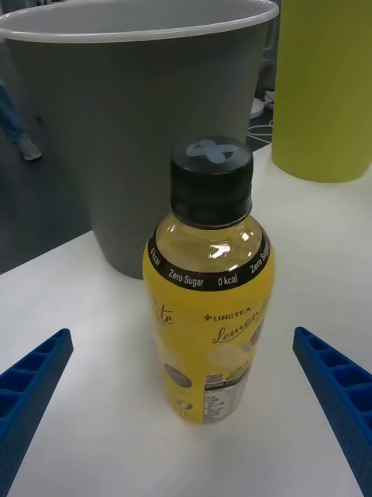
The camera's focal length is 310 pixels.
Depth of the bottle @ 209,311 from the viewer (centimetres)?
12.4
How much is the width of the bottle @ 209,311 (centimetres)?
5.7
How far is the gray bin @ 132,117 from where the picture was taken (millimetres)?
193
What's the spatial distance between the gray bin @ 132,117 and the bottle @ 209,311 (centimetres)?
13.6
